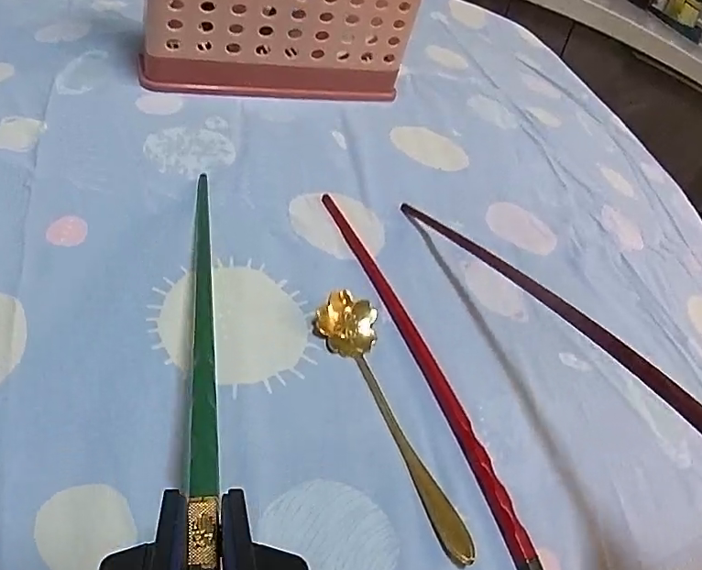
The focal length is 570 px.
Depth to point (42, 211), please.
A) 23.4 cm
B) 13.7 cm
A)
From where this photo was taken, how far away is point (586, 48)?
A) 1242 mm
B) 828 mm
B)
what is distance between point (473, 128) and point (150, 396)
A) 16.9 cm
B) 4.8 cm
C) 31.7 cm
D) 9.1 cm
C)
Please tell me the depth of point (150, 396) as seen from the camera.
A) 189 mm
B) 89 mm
A)
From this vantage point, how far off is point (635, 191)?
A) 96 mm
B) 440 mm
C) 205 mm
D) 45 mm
B)
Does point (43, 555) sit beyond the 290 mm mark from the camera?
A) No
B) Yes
A)
